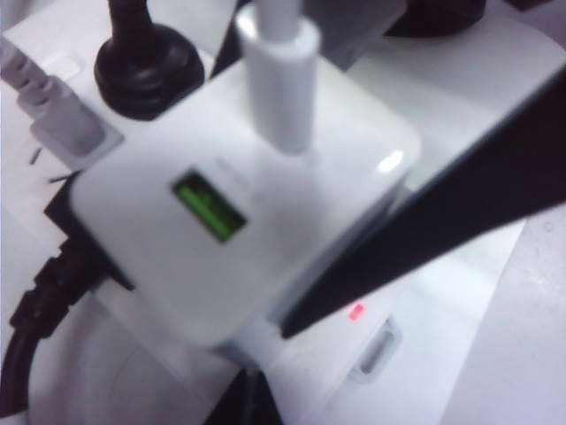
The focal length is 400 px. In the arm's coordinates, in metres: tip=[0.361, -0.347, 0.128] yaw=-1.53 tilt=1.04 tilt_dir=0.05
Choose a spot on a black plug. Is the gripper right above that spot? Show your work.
Black plug: pixel (146, 57)
Going straight down, the gripper lands at: (262, 396)
Offset right in the image ≈ -0.047 m
Offset up in the image ≈ 0.109 m
Image right, in the arm's axes = (cos(yaw), sin(yaw)) = (cos(-1.53), sin(-1.53)) = (0.041, -0.999)
Image up, in the arm's axes = (-sin(yaw), cos(yaw)) = (0.999, 0.041)
Move = offset right × image right + offset up × image up = -0.047 × (0.041, -0.999) + 0.109 × (0.999, 0.041) = (0.107, 0.051) m
Goal = tip + move = (0.361, -0.347) + (0.107, 0.051) = (0.468, -0.296) m
Length of the move = √(0.107² + 0.051²) = 0.119 m
Lined up (within 0.02 m)? 0.119 ≥ 0.02, so no
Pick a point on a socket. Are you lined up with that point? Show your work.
Socket: pixel (478, 80)
Going straight down, the gripper lands at: (262, 396)
Offset right in the image ≈ 0.103 m
Offset up in the image ≈ 0.153 m
Image right, in the arm's axes = (cos(yaw), sin(yaw)) = (cos(-1.53), sin(-1.53)) = (0.041, -0.999)
Image up, in the arm's axes = (-sin(yaw), cos(yaw)) = (0.999, 0.041)
Move = offset right × image right + offset up × image up = 0.103 × (0.041, -0.999) + 0.153 × (0.999, 0.041) = (0.157, -0.097) m
Goal = tip + move = (0.361, -0.347) + (0.157, -0.097) = (0.518, -0.444) m
Length of the move = √(0.157² + (-0.097)²) = 0.185 m
Lined up (within 0.02 m)? 0.185 ≥ 0.02, so no
